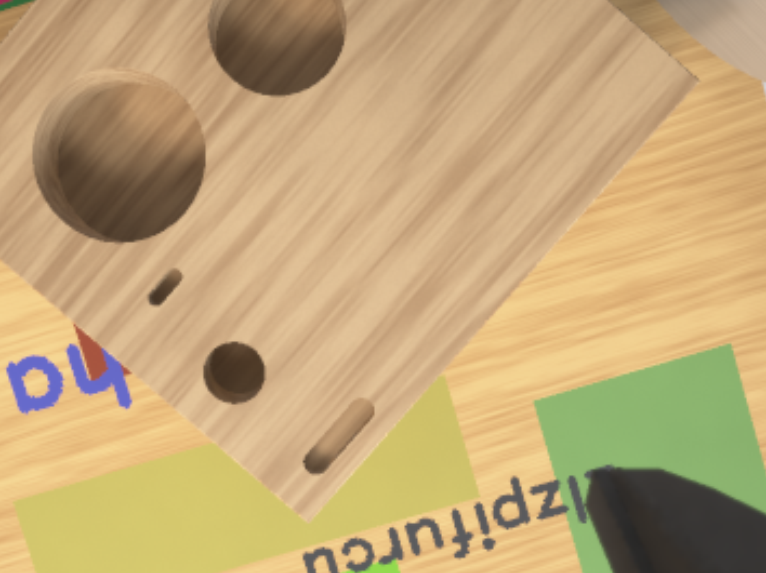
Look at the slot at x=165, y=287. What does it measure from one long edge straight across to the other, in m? Approx. 0.004 m
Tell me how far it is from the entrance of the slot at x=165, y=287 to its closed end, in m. Approx. 0.006 m
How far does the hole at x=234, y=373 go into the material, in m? Approx. 0.016 m
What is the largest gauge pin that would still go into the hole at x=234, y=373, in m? Approx. 0.015 m
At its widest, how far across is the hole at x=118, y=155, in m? Approx. 0.042 m
